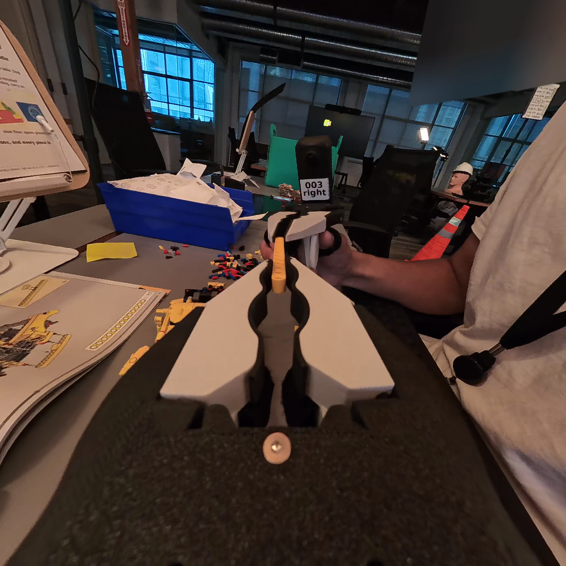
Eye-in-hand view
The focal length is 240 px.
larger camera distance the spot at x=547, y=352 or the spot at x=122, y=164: spot at x=122, y=164
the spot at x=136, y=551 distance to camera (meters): 0.038
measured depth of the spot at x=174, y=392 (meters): 0.064
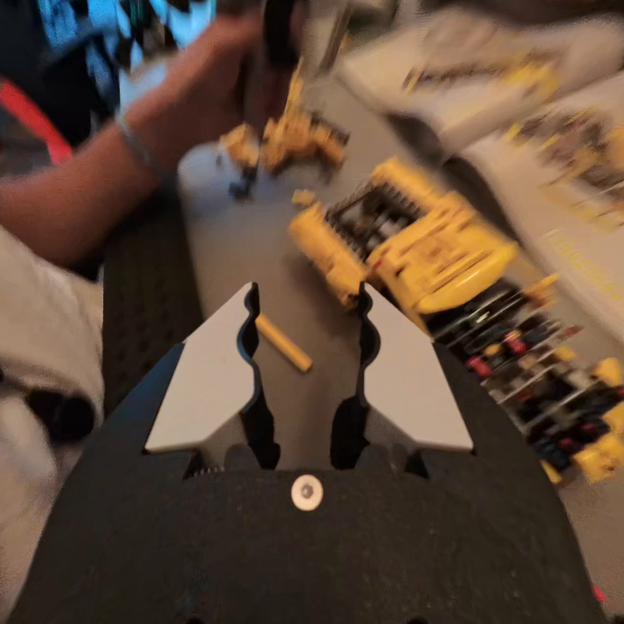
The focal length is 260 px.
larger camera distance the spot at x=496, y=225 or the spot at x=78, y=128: spot at x=78, y=128
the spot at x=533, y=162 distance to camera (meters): 0.224
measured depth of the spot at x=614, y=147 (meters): 0.222
